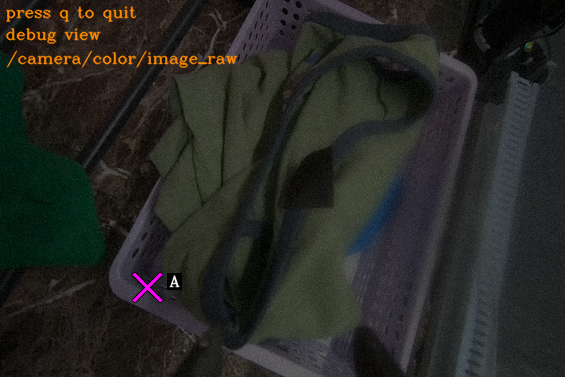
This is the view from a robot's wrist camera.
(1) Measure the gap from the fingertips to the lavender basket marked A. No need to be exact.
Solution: Approximately 16 centimeters
